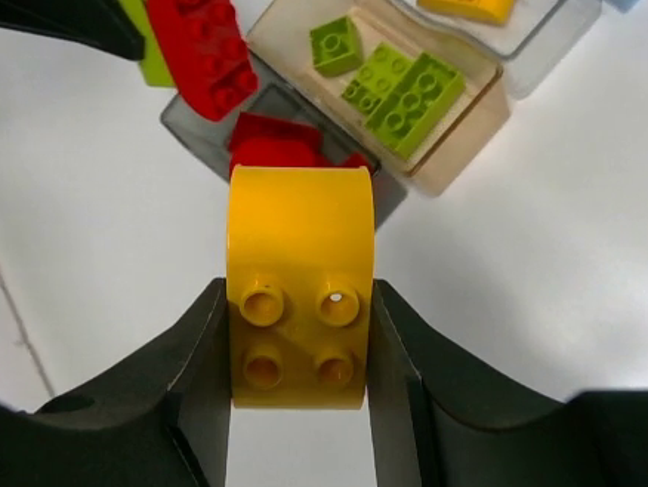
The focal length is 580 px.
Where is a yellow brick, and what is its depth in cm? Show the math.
Position in the image: (301, 276)
Edge pixels: (298, 407), (301, 167)
Size in the image = sqrt((301 - 298)**2 + (407 - 167)**2) = 240 px
Physical size ~ 5.5 cm
Distance = focal length * physical size / size in the image = 580 * 5.5 / 240 = 13.3 cm
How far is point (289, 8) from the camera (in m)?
0.398
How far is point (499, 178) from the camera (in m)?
0.364
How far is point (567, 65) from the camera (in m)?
0.360
